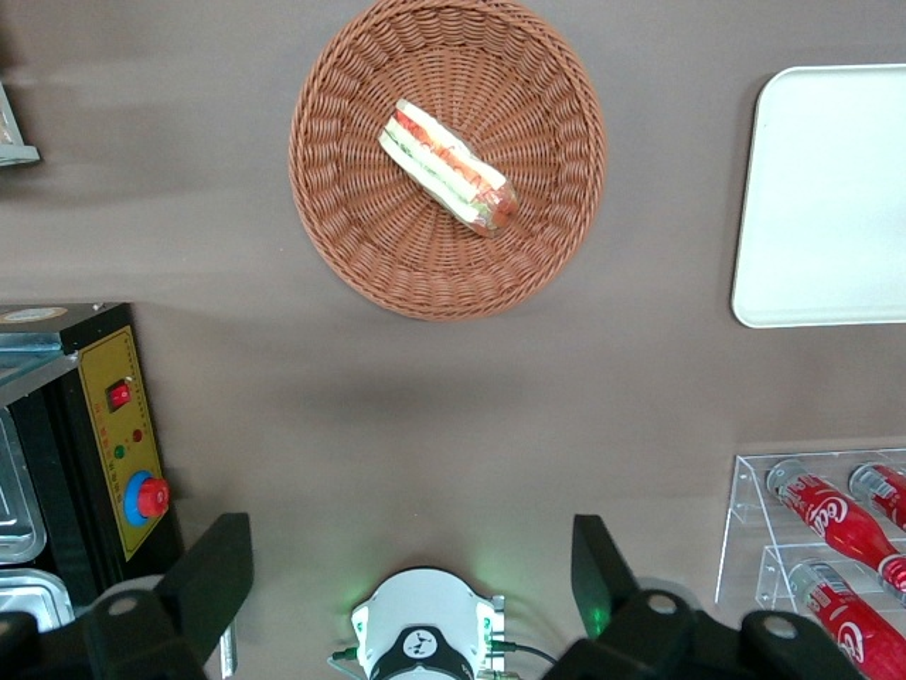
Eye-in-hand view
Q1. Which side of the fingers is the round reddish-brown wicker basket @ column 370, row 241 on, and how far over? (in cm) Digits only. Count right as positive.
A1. -8

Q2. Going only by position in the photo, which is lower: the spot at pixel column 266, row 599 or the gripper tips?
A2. the spot at pixel column 266, row 599

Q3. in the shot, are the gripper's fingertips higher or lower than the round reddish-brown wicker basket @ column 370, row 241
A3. lower

